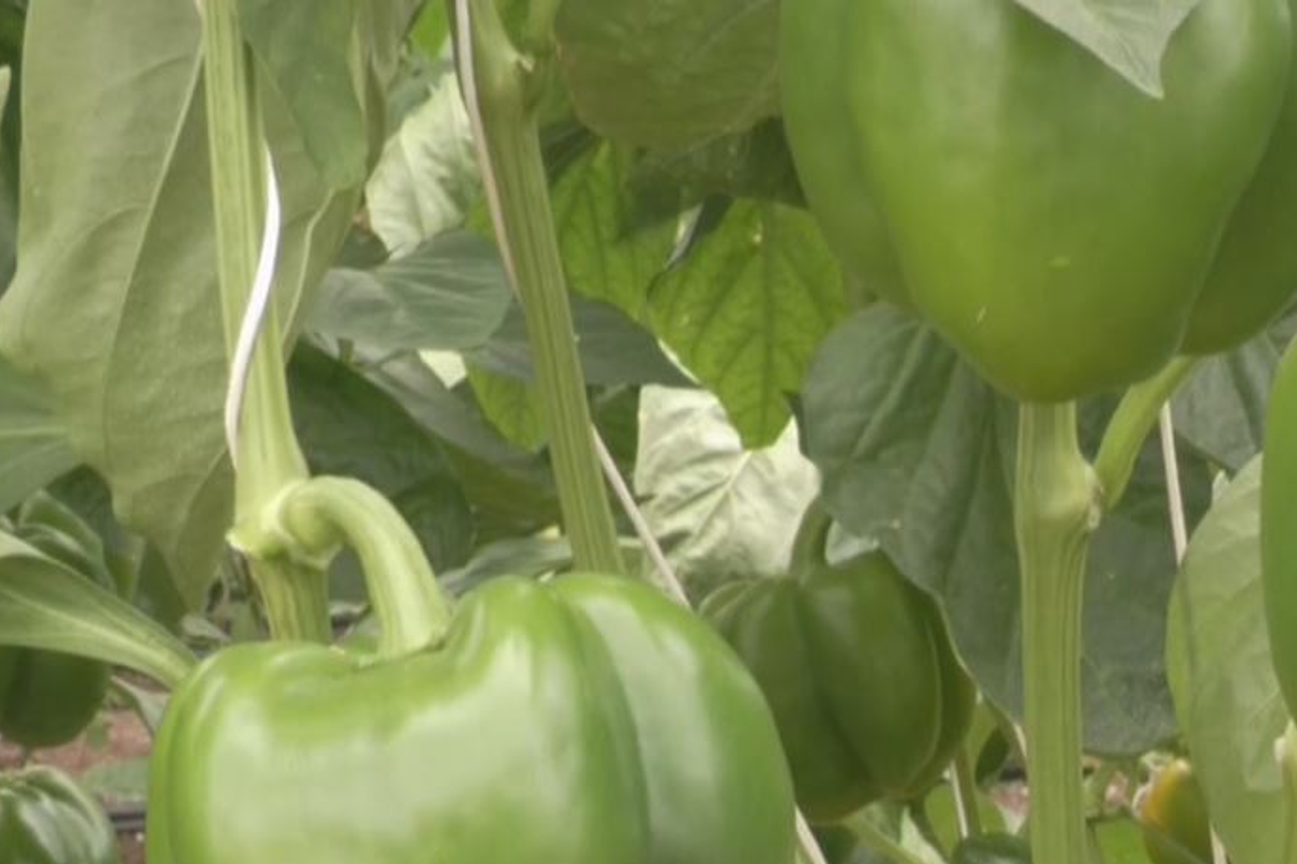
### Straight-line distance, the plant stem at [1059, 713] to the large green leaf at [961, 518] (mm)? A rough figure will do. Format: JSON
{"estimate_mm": 85}

